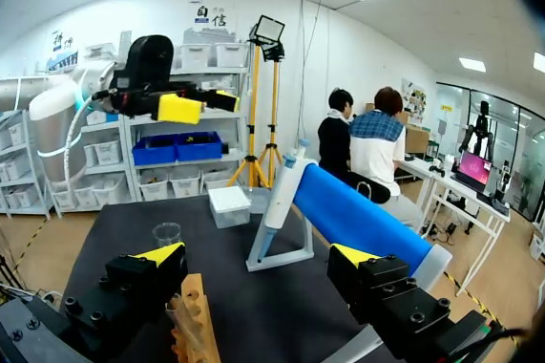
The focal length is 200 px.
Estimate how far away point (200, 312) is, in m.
0.234
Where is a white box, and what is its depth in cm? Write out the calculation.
Pixel: (229, 206)
Edge pixels: (211, 209), (250, 203)
Apparent size = sqrt((250 - 211)^2 + (209 - 203)^2) = 39 px
True size ≈ 11.0 cm
Depth = focal length * true size / apparent size = 200 * 11.0 / 39 = 56.4 cm
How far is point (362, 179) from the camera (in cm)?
106.7
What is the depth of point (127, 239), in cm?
46.9
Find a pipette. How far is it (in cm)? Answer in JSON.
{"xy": [278, 197], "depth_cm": 29.8}
